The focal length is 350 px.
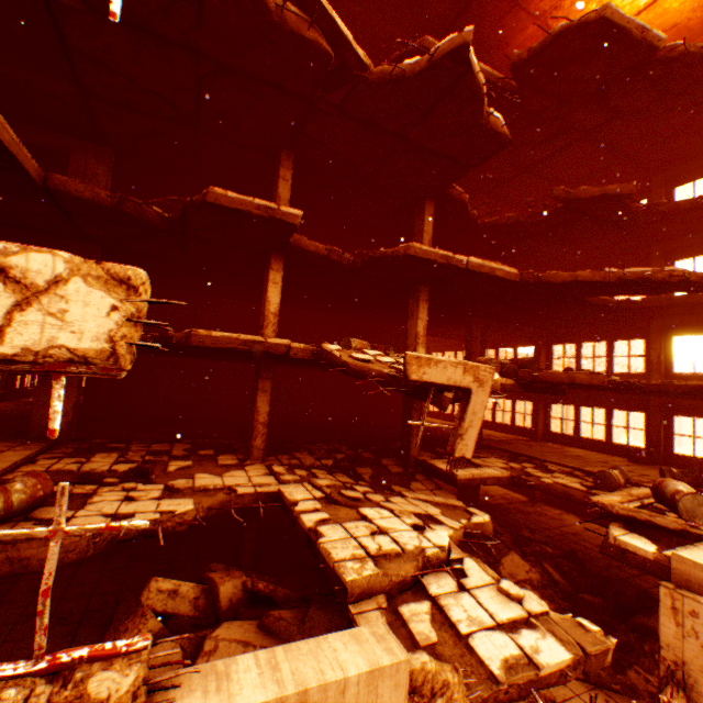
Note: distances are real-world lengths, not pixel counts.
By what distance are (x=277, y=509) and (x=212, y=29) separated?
46.9ft

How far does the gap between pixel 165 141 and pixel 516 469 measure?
47.4 ft

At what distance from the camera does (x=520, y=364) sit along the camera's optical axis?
40.3 feet

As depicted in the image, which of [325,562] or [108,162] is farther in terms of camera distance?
[108,162]

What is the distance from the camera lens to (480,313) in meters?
15.4

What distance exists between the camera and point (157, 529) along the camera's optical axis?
561cm

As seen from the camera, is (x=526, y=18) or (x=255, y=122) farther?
(x=526, y=18)

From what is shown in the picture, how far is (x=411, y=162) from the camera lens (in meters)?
10.3

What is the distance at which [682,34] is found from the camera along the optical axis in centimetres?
1179

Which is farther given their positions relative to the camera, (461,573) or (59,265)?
(461,573)

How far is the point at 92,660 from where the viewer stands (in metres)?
2.16

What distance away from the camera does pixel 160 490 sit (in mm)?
6629

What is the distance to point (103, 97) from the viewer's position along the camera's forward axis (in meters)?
8.58

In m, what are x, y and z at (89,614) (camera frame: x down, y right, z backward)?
(5.48, -5.45, -7.32)

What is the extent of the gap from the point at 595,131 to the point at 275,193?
453 inches

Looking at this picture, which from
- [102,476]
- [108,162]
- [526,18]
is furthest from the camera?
[526,18]

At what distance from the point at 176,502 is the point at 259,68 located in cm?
880

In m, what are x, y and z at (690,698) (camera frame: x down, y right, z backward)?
(4.74, 4.64, -4.81)

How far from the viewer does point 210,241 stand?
949 centimetres

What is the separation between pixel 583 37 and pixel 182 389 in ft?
58.2

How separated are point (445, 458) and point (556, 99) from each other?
11.9m

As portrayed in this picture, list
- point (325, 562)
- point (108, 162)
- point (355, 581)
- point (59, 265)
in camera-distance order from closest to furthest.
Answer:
1. point (59, 265)
2. point (355, 581)
3. point (325, 562)
4. point (108, 162)

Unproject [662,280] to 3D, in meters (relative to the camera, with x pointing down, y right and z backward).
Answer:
(-1.74, 7.63, -8.62)
